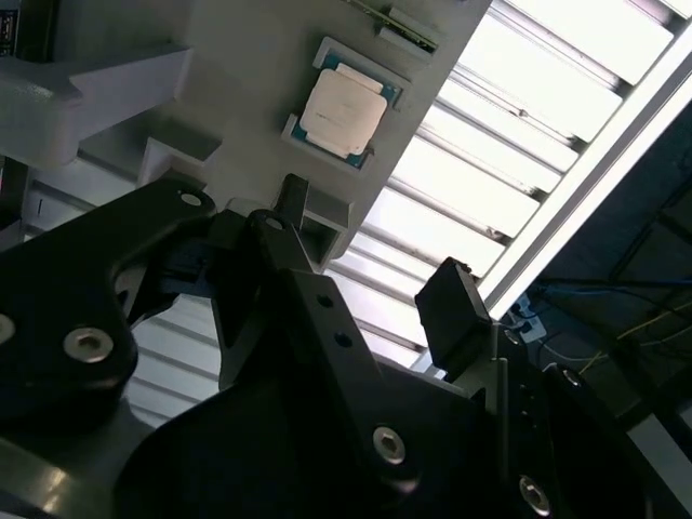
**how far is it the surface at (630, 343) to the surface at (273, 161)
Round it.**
about 152 cm

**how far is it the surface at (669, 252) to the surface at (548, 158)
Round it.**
about 122 cm

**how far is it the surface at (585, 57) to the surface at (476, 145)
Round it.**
about 8 cm

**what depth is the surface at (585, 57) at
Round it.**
about 25 cm

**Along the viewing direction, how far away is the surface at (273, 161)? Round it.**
about 28 cm

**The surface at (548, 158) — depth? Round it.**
about 29 cm

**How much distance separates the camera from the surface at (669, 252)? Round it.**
about 121 cm

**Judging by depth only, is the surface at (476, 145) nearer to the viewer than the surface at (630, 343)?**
yes

